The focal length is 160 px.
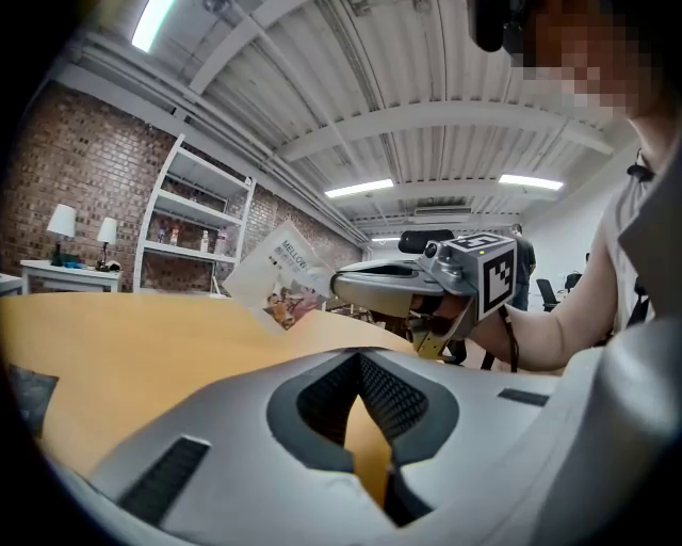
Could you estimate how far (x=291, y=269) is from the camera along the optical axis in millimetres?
137

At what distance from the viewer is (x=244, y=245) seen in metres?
2.130

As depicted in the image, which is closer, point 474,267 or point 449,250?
point 474,267

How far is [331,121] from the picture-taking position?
60.12 inches

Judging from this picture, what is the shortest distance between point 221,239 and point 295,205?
197.5cm

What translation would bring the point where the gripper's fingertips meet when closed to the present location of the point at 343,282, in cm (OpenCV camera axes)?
(-1.7, -4.0, 3.4)

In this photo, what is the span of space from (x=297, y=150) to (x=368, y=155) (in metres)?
1.167

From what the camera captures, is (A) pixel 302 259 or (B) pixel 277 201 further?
(B) pixel 277 201

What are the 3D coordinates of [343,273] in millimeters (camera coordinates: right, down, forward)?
(-10, 6, 153)

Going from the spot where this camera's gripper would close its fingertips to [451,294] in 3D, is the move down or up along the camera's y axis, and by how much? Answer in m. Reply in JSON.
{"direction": "up", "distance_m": 0.028}

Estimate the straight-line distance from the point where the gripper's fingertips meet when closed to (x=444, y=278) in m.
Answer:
0.093

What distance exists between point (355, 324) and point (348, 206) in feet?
13.955

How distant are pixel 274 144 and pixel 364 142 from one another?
147.5cm

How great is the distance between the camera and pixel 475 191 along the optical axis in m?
2.591

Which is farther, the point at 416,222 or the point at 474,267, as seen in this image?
the point at 416,222

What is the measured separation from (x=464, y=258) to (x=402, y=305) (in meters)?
0.075

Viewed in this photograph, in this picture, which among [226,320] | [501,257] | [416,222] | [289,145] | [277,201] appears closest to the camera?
[501,257]

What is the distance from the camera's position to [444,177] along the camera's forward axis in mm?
2733

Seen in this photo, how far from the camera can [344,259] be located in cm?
521.5

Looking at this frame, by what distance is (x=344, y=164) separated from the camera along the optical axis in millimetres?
2678

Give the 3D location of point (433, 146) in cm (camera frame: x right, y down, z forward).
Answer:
(124.5, -190.1, 203.6)

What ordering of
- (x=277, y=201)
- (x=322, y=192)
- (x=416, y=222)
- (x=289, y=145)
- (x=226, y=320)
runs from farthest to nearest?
(x=416, y=222)
(x=322, y=192)
(x=277, y=201)
(x=289, y=145)
(x=226, y=320)

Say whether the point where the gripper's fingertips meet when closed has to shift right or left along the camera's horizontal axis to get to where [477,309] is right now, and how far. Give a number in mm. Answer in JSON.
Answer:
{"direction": "right", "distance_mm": 103}

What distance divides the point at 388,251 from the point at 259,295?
17.044 ft

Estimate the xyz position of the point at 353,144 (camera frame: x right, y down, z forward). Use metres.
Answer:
(-0.012, -1.945, 2.191)

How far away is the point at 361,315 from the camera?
3899mm

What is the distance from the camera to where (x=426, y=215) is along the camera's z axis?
3914 mm
